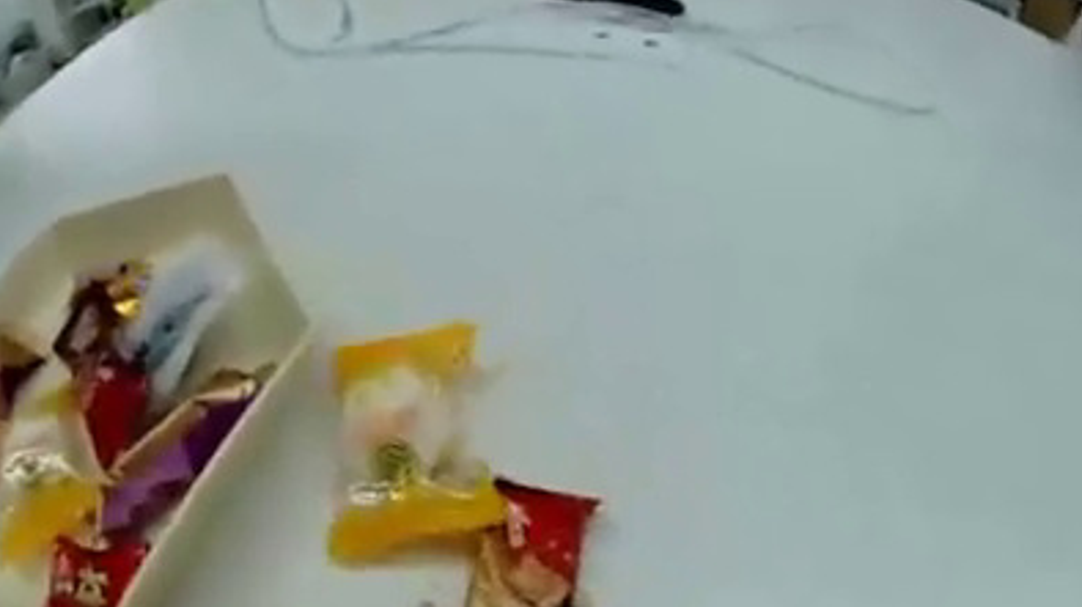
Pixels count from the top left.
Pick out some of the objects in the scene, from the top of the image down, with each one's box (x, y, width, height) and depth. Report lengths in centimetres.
yellow candy packet: [330, 321, 175, 242]; 15.3 cm
red snack packet: [77, 354, 74, 116]; 15.7 cm
purple candy packet: [99, 371, 170, 167]; 15.2 cm

